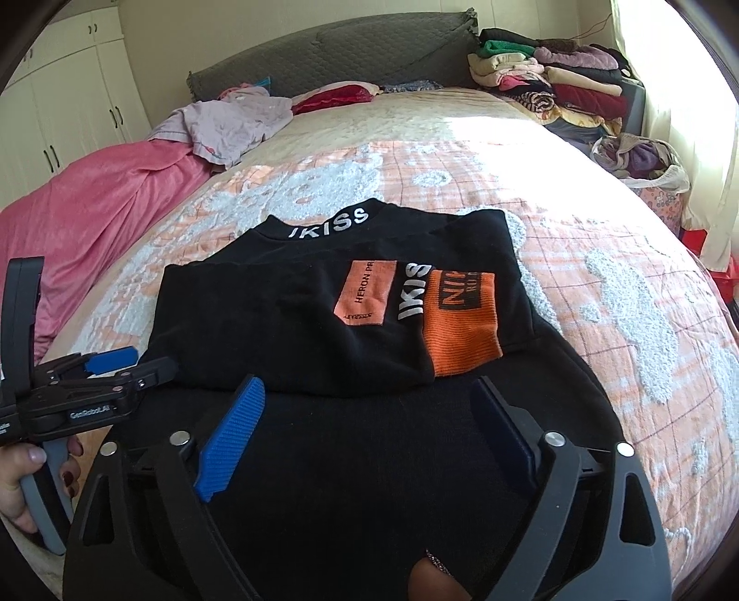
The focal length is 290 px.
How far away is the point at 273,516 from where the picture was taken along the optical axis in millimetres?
126

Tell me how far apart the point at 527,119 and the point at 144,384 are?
1062 mm

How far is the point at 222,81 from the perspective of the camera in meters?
1.417

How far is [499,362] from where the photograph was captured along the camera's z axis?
17.3 cm

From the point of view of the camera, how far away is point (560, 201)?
31.4 centimetres

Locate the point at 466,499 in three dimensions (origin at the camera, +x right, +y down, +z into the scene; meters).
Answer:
(0.054, 0.106, 0.120)

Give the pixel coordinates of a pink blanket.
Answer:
(93,208)

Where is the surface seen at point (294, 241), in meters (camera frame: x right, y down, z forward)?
(-0.082, -0.070, 0.309)

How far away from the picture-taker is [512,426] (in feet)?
0.238

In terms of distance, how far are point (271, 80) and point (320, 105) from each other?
714mm

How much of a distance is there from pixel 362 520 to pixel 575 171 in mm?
595

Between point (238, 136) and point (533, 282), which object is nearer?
point (533, 282)

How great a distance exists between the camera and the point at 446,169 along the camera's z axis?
41.9 cm

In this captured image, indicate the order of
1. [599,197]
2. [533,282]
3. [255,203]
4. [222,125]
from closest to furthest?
[533,282]
[599,197]
[255,203]
[222,125]

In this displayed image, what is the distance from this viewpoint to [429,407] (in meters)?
0.162

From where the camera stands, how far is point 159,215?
0.583m

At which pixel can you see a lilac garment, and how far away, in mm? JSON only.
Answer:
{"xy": [231, 120], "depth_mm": 803}

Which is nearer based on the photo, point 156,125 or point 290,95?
point 290,95

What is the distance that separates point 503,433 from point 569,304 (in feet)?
0.596
